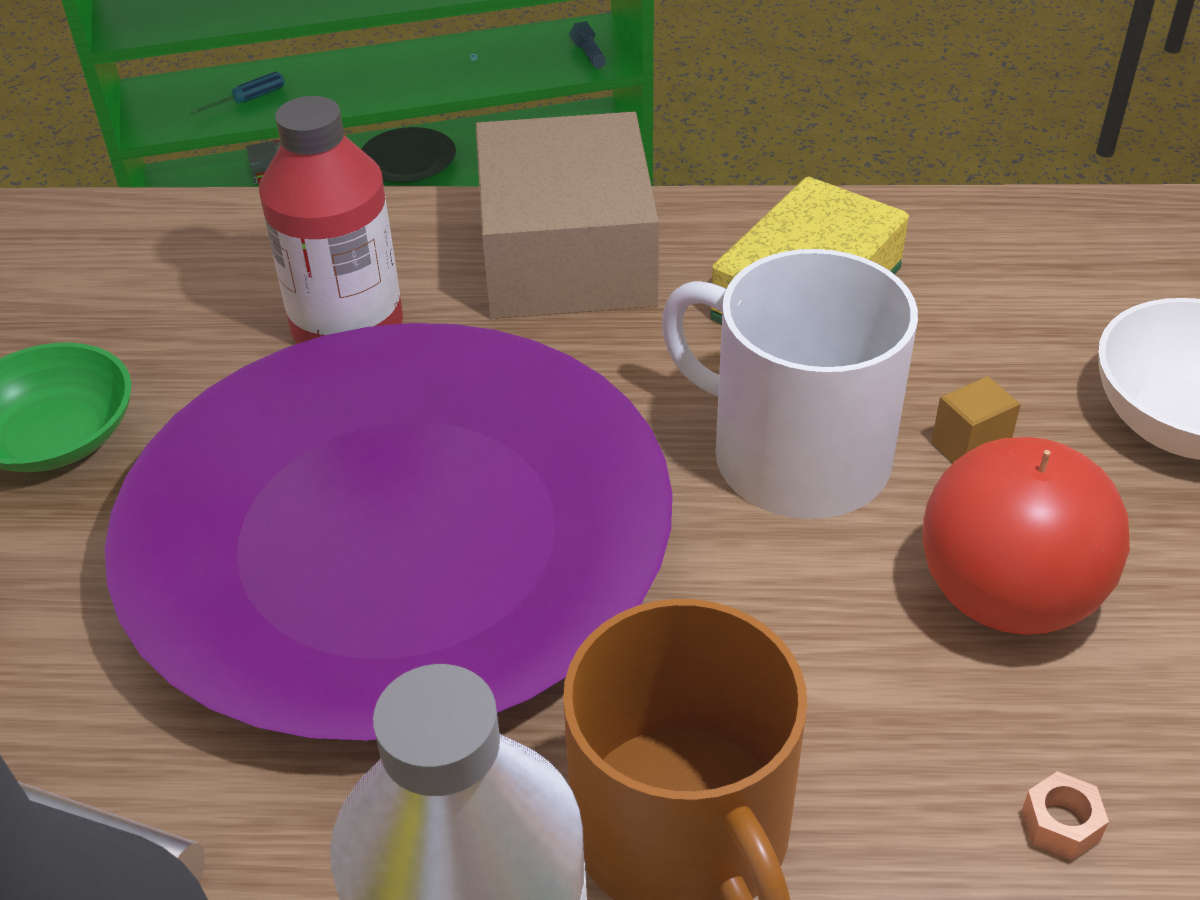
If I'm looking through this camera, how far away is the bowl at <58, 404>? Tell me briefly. Roughly 713 millimetres.
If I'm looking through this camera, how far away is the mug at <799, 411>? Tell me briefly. Roughly 608 millimetres.
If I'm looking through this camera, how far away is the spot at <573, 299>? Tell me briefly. Roughly 754 millimetres.
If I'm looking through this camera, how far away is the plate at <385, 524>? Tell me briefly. Roughly 651 millimetres.
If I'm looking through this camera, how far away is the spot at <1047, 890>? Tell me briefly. Roughly 521 millimetres.
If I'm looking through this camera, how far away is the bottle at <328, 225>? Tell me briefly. Roughly 682 millimetres.
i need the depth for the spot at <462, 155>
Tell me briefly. Close to 2098 millimetres.
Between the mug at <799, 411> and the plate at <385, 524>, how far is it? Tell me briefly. Roughly 193 millimetres in a straight line.
